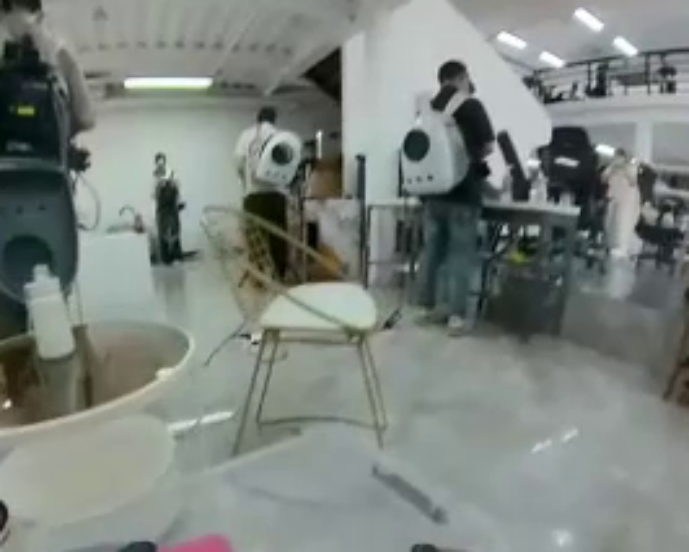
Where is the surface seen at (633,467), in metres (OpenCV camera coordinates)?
(1.015, 0.601, 1.094)

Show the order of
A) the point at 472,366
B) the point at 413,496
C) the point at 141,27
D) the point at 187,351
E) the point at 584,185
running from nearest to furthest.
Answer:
the point at 413,496 → the point at 187,351 → the point at 472,366 → the point at 584,185 → the point at 141,27

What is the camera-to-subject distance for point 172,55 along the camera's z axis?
4578mm

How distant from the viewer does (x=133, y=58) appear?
438.6 centimetres

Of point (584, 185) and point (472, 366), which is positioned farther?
point (584, 185)

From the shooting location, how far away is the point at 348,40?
4261 mm

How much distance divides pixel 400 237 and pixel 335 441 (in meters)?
3.363

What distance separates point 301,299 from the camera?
113.0 centimetres

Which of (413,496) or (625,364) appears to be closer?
(413,496)

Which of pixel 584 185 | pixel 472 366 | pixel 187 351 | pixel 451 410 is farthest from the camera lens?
pixel 584 185

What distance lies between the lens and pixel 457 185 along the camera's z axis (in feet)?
7.554

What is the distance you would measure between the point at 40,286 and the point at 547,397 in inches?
73.81

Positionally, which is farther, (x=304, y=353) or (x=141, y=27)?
(x=141, y=27)

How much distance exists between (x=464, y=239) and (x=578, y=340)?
995 millimetres

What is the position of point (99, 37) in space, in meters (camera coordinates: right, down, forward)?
(-2.667, -2.882, 3.724)

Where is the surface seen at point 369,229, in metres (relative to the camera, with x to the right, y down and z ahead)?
(0.244, -0.461, 3.888)

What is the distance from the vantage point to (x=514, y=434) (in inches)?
51.36

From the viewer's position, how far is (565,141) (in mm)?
3076

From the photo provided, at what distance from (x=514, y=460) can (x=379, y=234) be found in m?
2.953

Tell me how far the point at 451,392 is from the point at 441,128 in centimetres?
139.0

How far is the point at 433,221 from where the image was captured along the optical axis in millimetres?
2480

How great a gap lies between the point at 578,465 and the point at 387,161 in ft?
11.020

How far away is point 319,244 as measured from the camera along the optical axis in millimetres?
3969
